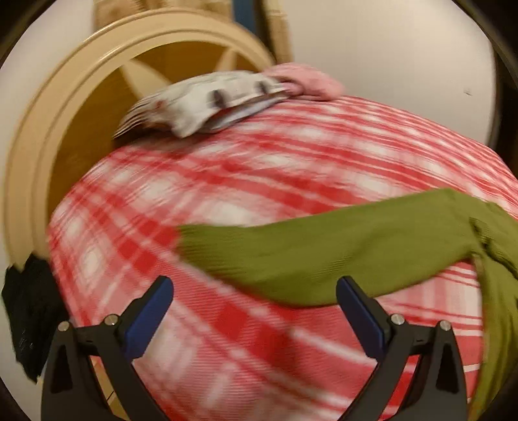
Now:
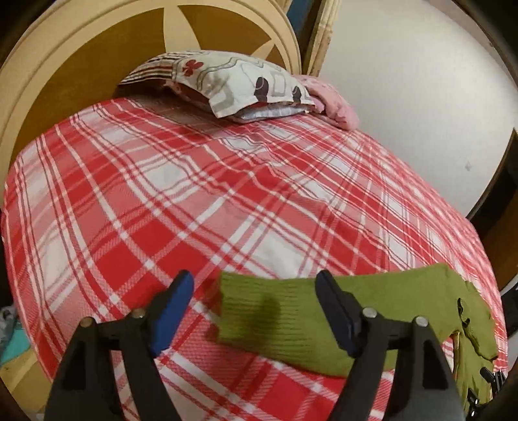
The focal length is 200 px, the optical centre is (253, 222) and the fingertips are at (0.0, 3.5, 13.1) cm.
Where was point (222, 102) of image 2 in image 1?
[186, 124]
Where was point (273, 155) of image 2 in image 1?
[240, 147]
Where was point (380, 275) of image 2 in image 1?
[344, 210]
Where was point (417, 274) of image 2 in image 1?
[404, 202]
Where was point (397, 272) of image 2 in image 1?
[367, 204]
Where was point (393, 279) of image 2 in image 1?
[368, 212]
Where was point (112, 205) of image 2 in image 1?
[122, 221]
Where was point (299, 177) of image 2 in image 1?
[262, 156]
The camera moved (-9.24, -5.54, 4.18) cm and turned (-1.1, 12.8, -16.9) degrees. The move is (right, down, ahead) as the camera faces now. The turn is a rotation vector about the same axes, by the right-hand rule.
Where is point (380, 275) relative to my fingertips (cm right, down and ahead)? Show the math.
In image 1: (344, 210)
Lens distortion: too large to triangulate
Estimated depth ≈ 18.3 cm
Right of the camera ≈ 13.9 cm
Down from the camera ≈ 5.9 cm
From the fingertips = (right, down, depth) - fingertips = (13.9, 5.9, 18.3) - (0.0, 3.5, 13.1) = (13.9, 2.4, 5.2) cm
Is that point where the fingertips would close? no
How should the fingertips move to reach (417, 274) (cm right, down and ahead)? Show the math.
In image 1: (404, 202)
Lens distortion: too large to triangulate
Estimated depth ≈ 20.1 cm
Right of the camera ≈ 22.8 cm
Down from the camera ≈ 7.3 cm
From the fingertips = (right, down, depth) - fingertips = (22.8, 7.3, 20.1) - (0.0, 3.5, 13.1) = (22.8, 3.8, 7.0) cm
Is that point where the fingertips would close? no
